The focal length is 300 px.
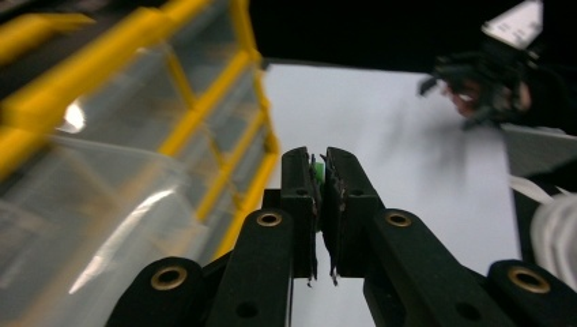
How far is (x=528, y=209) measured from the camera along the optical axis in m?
0.449

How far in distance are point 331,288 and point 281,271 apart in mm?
351

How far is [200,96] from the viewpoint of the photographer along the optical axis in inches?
12.24

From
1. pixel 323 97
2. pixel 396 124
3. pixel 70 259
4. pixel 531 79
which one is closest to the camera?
pixel 70 259

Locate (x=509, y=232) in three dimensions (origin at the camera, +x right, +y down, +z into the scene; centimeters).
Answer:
(29.7, 9.2, 39.0)

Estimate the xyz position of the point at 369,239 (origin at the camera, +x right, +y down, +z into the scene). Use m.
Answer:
(0.022, 0.020, 0.079)

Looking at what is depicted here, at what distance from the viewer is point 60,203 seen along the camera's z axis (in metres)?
0.177

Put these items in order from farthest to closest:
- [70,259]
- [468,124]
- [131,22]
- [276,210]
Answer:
1. [468,124]
2. [131,22]
3. [70,259]
4. [276,210]

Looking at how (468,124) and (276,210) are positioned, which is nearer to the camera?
(276,210)

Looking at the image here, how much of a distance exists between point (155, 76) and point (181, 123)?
0.054 meters

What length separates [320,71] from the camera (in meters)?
0.700

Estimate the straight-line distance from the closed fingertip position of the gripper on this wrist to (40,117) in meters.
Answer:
0.162

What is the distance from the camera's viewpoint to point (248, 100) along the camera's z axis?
1.300 feet

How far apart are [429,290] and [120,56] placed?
0.234 m

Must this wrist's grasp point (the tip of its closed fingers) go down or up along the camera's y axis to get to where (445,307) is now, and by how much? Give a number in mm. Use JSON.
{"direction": "down", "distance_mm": 17}

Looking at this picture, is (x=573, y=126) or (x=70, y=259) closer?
(x=70, y=259)

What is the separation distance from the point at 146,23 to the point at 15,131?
4.63 inches

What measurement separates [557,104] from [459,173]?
179mm

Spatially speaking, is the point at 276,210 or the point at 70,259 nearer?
the point at 276,210

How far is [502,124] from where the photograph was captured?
0.515 meters

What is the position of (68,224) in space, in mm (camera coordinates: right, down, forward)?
(-138, 38, 184)

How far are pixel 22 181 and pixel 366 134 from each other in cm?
48.5

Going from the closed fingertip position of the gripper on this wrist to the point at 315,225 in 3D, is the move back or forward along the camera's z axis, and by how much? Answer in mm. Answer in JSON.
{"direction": "back", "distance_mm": 31}

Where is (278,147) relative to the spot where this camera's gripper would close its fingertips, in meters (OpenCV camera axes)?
(-0.026, -0.033, 0.399)

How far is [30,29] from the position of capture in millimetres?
268

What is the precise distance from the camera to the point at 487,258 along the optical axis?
37.3 centimetres

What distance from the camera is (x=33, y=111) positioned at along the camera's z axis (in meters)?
0.162
